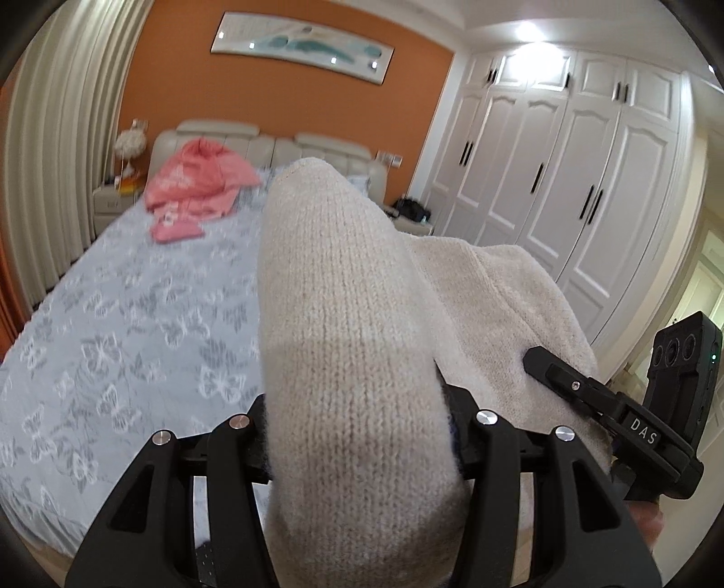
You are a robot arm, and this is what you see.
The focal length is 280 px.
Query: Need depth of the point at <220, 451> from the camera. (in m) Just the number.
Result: 0.06
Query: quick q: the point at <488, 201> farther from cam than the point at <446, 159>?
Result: no
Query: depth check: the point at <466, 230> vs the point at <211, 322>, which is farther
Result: point at <466, 230>
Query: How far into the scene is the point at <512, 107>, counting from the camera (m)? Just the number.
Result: 1.50
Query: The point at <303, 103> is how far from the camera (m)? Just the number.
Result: 1.73
